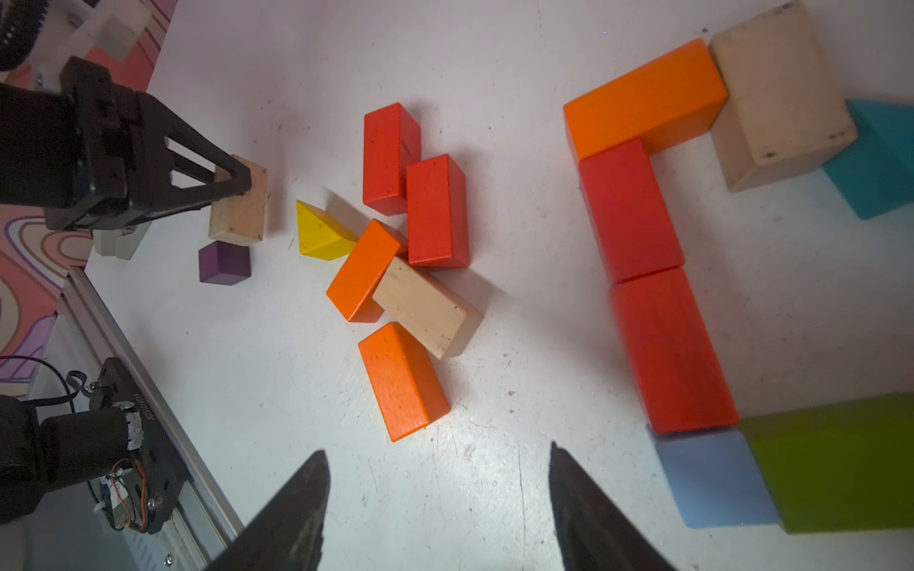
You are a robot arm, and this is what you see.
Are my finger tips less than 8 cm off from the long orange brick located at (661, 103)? no
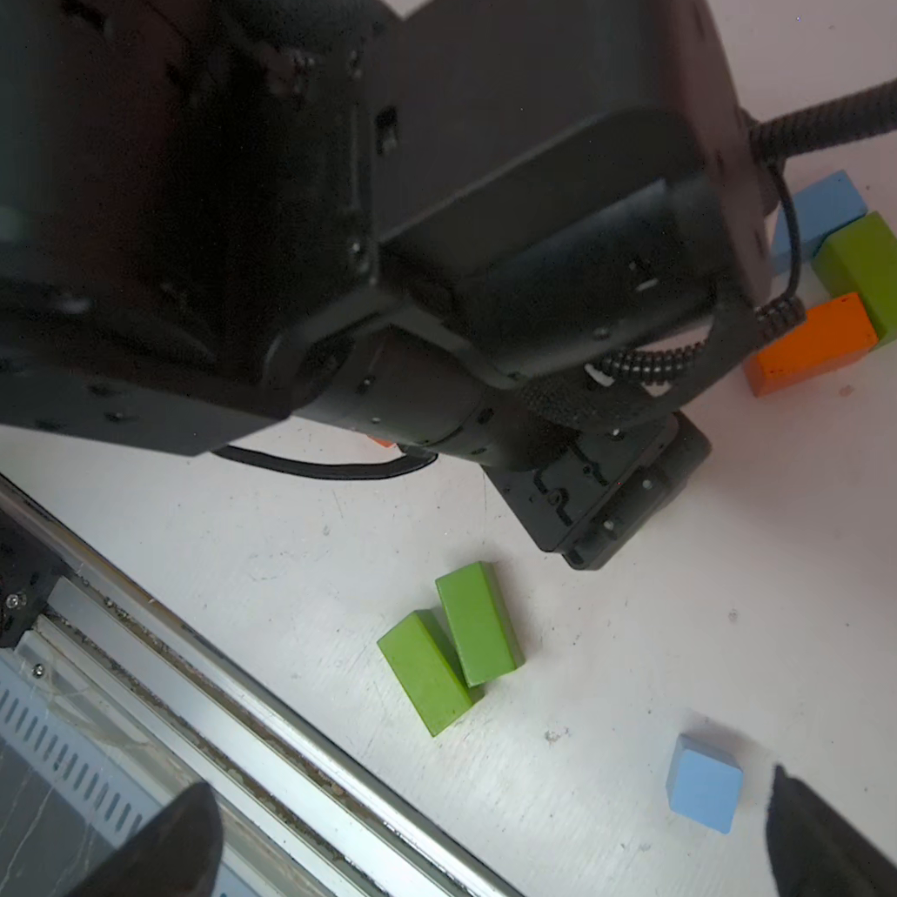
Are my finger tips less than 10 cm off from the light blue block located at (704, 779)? no
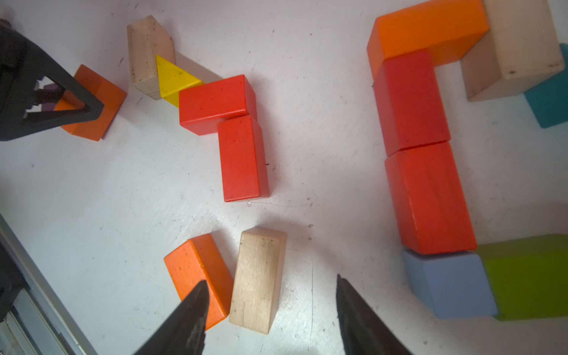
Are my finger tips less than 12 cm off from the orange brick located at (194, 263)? yes
